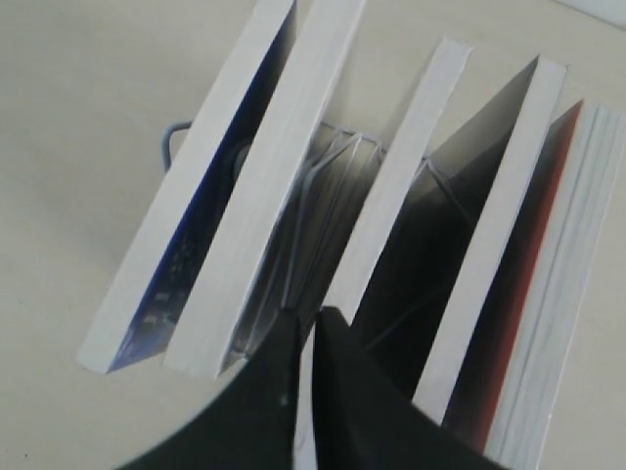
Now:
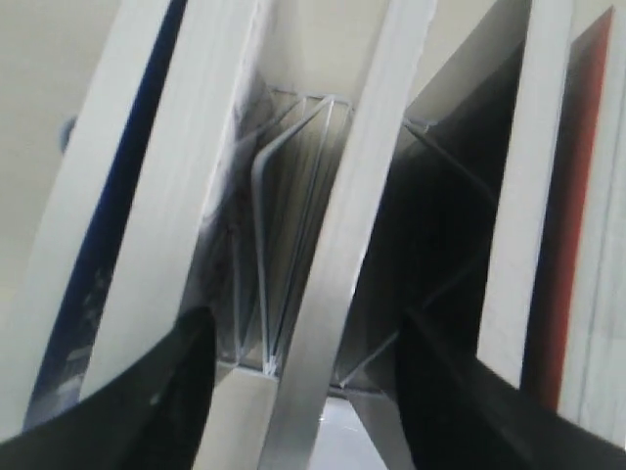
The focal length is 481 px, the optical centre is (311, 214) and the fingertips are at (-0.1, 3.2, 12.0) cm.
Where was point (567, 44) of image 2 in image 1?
[546, 123]
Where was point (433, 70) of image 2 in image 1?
[454, 129]
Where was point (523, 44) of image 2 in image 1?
[516, 119]
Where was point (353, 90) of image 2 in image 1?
[382, 132]
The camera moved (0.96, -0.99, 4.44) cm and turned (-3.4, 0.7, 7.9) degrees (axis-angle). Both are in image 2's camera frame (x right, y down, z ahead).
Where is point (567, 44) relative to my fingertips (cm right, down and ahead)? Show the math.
Same point in image 1: (546, 123)
Lens distortion: small
Corrected for the turn = (546, 123) rotated by (3.4, -0.7, -7.9) degrees = (525, 62)
Disparity in x = 525 - 567 = -42 px
Pixels from centre = 525 - 311 = 214 px
Depth = (focal length · move right - pixels from centre · move ahead) / disparity = (481 · 0.96 - 214 · 4.44) / (-42) = (461.76 - 950.16) / (-42) = -488.4 / (-42) = 11.6 cm
Right of the camera = (x - centre x) · depth / focal length = (567 - 311) · 11.6 / 481 = 6.2 cm
Down from the camera = (y - centre y) · depth / focal length = (44 - 214) · 11.6 / 481 = -4.1 cm
Offset = (right, down, depth) - fingertips = (6.2, -4.1, 11.6) - (-0.1, 3.2, 12.0) = (6.3, -7.3, -0.4) cm
Would closing now pinch that exact spot? no
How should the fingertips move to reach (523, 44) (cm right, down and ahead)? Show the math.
Same point in image 1: (516, 119)
Lens distortion: small
Corrected for the turn = (516, 119) rotated by (3.4, -0.7, -7.9) degrees = (495, 62)
Disparity in x = 495 - 523 = -28 px
Pixels from centre = 495 - 311 = 184 px
Depth = (focal length · move right - pixels from centre · move ahead) / disparity = (481 · 0.96 - 184 · 4.44) / (-28) = (461.76 - 816.96) / (-28) = -355.2 / (-28) = 12.7 cm
Right of the camera = (x - centre x) · depth / focal length = (523 - 311) · 12.7 / 481 = 5.6 cm
Down from the camera = (y - centre y) · depth / focal length = (44 - 214) · 12.7 / 481 = -4.5 cm
Offset = (right, down, depth) - fingertips = (5.6, -4.5, 12.7) - (-0.1, 3.2, 12.0) = (5.7, -7.7, 0.7) cm
Would closing now pinch that exact spot? no
